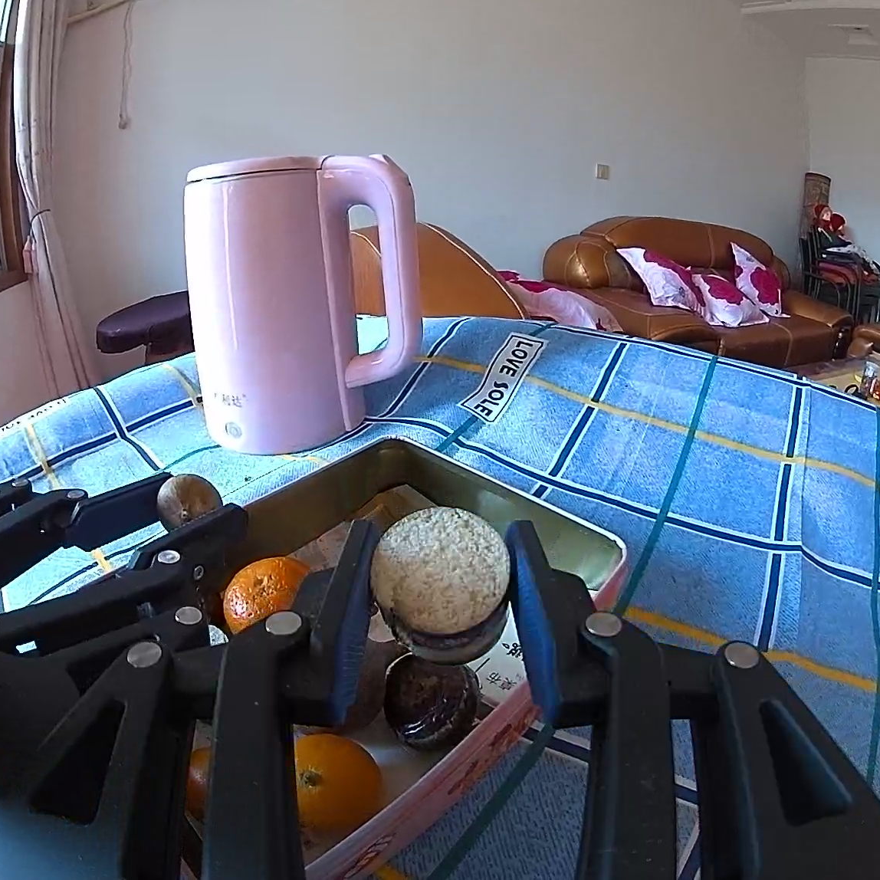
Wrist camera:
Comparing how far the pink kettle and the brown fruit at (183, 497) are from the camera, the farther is the pink kettle.
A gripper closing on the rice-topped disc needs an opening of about 31 mm.
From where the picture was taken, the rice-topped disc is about 102 mm away.
